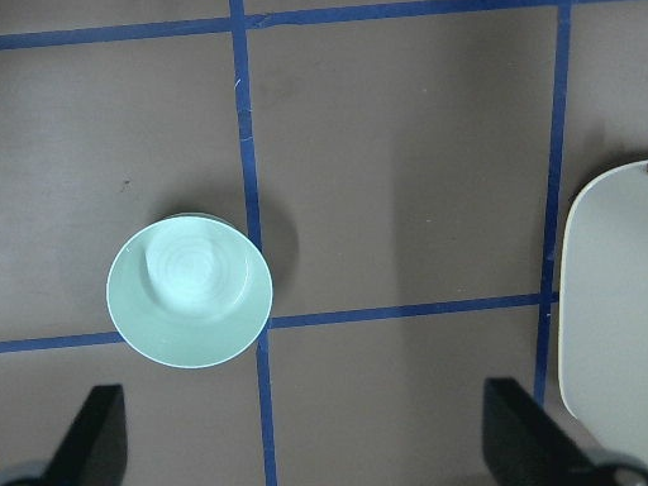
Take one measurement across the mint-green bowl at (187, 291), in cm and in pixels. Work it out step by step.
True size ≈ 12.1 cm
Opposite edges: (105, 291), (272, 291)
Size in pixels = 272 − 105 = 167 px
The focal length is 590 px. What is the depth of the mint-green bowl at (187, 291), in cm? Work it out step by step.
Distance = focal length × true size / size in pixels = 590 × 12.1 / 167 = 42.7 cm
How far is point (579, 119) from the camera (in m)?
0.442
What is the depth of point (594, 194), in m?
0.449
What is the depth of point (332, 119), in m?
0.434
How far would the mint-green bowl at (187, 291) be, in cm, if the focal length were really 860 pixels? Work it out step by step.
Distance = focal length × true size / size in pixels = 860 × 12.1 / 167 = 62.3 cm
